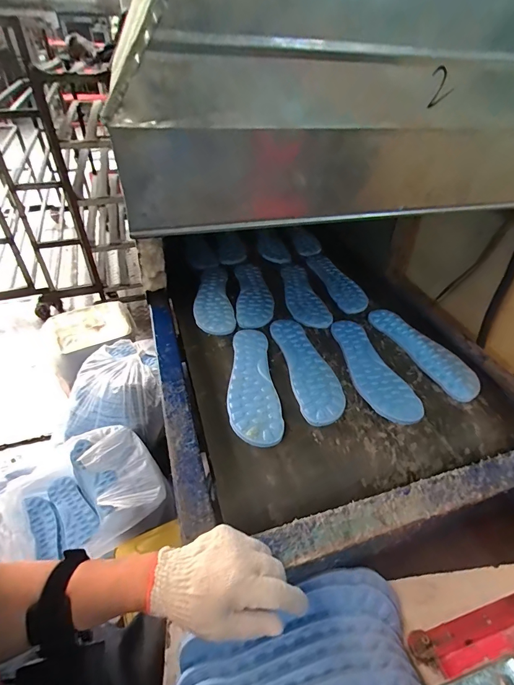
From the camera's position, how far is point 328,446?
1.654ft

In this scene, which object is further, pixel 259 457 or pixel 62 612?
pixel 259 457

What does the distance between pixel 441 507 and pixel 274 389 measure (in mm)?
275

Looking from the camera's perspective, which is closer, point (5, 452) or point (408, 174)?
point (408, 174)

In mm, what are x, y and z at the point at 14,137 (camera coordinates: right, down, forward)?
(-1447, -1222, 2096)

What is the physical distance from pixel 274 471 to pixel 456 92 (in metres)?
0.461

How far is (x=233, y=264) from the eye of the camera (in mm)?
908

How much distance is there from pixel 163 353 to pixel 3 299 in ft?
4.937

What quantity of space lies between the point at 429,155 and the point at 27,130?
2.480 metres

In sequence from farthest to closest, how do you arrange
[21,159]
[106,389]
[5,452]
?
1. [21,159]
2. [5,452]
3. [106,389]

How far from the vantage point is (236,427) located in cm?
51.7

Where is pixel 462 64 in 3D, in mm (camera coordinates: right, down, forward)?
(184, -249, 314)

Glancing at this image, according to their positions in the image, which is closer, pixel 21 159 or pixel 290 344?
pixel 290 344

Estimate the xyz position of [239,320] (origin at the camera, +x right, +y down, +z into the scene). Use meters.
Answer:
(-0.036, -0.044, 0.710)

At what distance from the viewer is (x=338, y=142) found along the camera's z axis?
0.331 meters

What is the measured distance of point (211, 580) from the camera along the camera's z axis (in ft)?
1.061

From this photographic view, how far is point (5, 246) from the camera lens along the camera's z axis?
1.525m

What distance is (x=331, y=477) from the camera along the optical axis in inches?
18.54

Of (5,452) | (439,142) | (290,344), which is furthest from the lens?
(5,452)

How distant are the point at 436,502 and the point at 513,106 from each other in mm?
453

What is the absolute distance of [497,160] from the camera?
0.406 metres

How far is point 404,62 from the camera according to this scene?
30.6 centimetres

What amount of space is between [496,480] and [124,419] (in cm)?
81.4
